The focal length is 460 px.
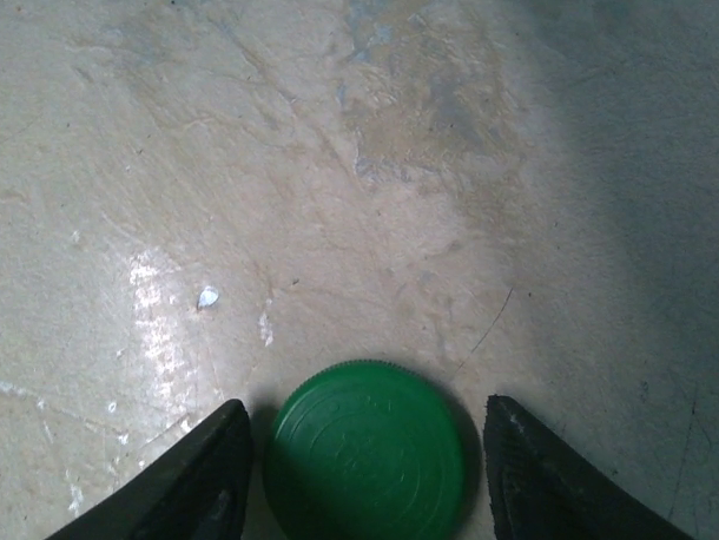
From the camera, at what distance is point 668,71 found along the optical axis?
0.11 metres

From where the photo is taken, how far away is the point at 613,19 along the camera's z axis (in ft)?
0.39

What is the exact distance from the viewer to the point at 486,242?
106 millimetres

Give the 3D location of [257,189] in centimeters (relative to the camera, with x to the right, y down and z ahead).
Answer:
(-2.4, -1.9, 11.1)

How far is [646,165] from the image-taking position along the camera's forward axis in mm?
109

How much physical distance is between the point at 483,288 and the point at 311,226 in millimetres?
42

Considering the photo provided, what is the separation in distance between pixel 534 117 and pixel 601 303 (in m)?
0.05

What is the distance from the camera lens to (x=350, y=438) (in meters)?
0.09

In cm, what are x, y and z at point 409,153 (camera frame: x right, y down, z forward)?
(1.2, -2.8, 11.2)

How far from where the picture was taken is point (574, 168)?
109 millimetres

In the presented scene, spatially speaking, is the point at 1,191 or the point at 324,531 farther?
the point at 1,191

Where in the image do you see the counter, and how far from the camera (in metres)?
[340, 163], 0.112 metres

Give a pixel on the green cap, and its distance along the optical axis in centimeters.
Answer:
(364,452), 9.2 centimeters

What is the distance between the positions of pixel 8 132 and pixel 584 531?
0.482 feet

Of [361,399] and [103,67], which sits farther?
[103,67]

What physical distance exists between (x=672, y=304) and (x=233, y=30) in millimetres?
127

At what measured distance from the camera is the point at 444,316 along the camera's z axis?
10.3 cm

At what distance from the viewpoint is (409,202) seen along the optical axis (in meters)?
0.11
